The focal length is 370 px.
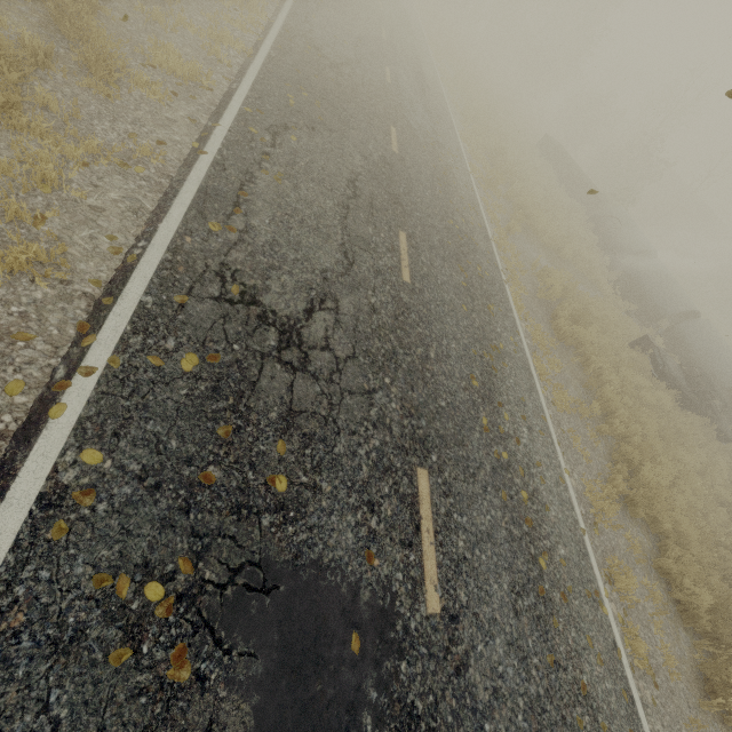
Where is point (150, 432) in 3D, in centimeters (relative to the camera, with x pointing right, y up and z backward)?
(-187, -58, -318)

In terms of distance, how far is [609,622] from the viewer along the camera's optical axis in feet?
17.5

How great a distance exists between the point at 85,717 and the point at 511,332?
8.44 meters

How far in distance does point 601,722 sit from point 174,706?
4.86m

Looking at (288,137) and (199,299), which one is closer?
(199,299)

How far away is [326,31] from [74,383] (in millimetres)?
13700

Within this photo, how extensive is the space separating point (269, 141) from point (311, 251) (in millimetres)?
2616

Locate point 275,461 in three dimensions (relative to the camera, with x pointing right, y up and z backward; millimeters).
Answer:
(-900, -945, -3623)

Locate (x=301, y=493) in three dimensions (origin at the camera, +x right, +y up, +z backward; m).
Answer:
(-0.64, -1.25, -3.60)

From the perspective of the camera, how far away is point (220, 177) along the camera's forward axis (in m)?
5.37

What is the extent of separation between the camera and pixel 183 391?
3.50 metres

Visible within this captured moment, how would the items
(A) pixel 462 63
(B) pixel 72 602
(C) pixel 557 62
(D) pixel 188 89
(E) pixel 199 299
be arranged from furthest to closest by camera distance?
(C) pixel 557 62 → (A) pixel 462 63 → (D) pixel 188 89 → (E) pixel 199 299 → (B) pixel 72 602

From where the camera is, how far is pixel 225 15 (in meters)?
8.33

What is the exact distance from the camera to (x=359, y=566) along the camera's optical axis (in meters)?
3.55

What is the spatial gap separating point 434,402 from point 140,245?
423cm

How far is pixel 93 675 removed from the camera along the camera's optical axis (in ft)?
7.57

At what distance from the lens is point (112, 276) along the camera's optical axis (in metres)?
3.84

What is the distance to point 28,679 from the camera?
2170 millimetres

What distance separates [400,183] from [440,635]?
8.67m

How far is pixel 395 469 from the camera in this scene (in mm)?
4371

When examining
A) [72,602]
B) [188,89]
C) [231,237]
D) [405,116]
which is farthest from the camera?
[405,116]

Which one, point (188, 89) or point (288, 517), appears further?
point (188, 89)

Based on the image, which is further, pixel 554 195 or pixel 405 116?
pixel 554 195
